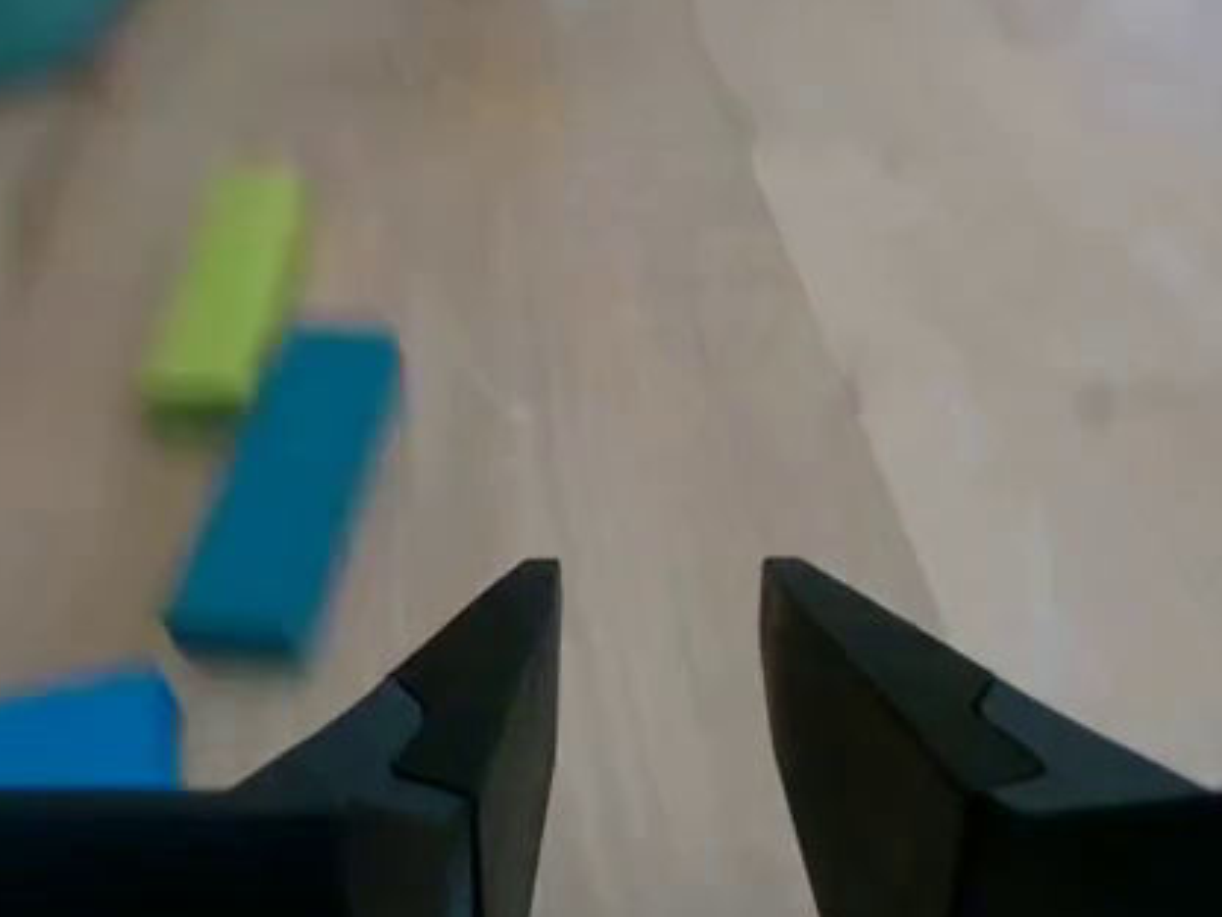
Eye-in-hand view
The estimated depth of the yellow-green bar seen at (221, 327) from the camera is 21 centimetres.
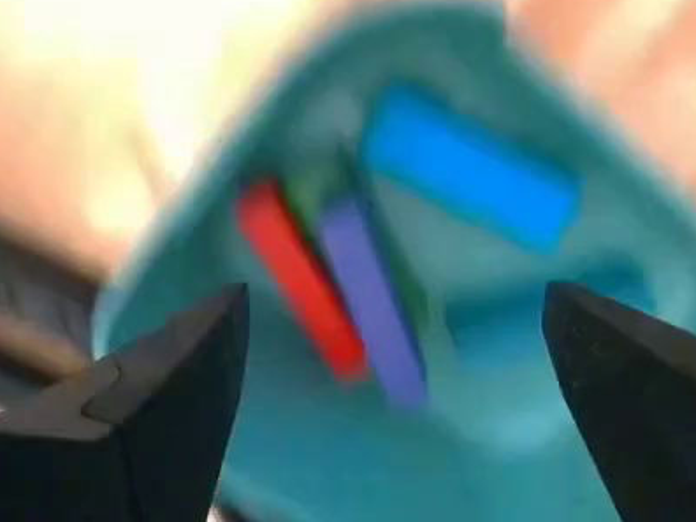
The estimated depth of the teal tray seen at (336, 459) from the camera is 21 centimetres.
